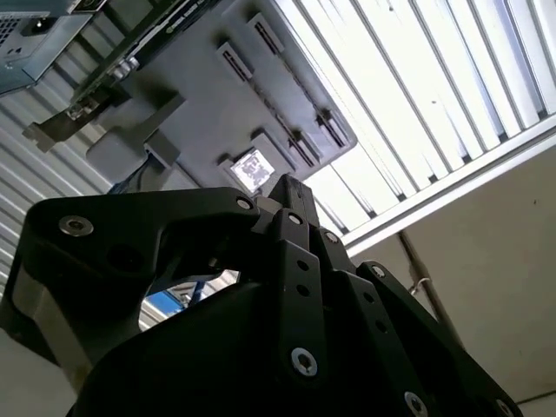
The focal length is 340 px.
Q: At what distance from the camera does point (350, 186) appear, in centimetres?
A: Estimated at 39.7 cm.
Q: I want the one farther from the camera, point (420, 148) or point (16, 324).
A: Point (420, 148) is farther.
Q: Identify whichever of point (161, 300) and point (360, 237) lies farther from the camera.
A: point (360, 237)
